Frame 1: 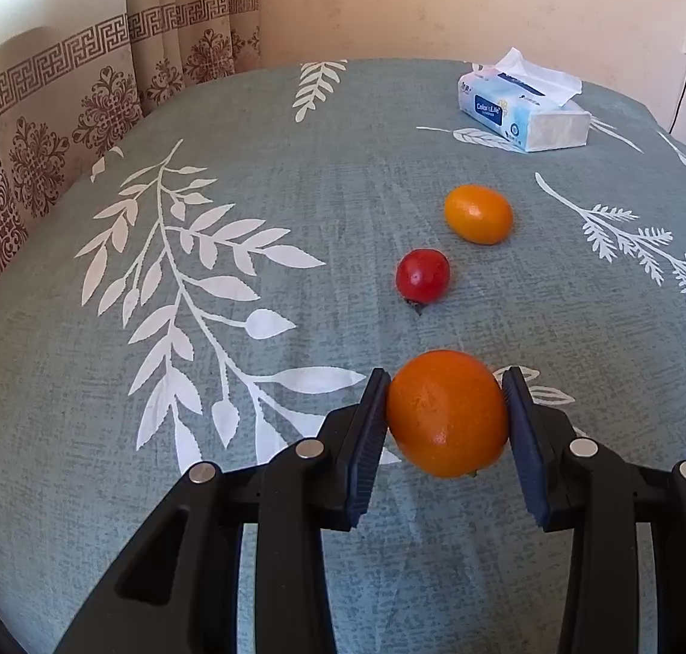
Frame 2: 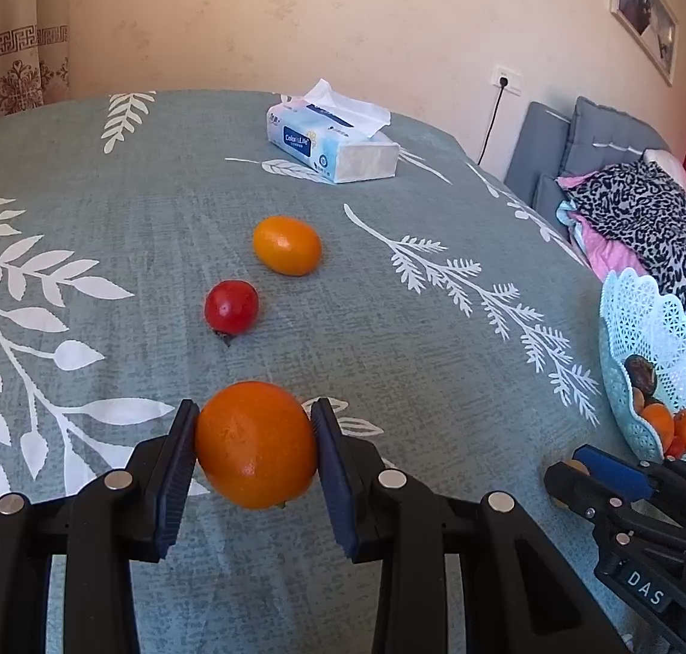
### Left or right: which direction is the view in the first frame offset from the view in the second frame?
Left

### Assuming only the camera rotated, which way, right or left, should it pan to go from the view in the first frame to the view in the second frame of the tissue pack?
Right

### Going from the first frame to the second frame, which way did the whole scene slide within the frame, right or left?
Left

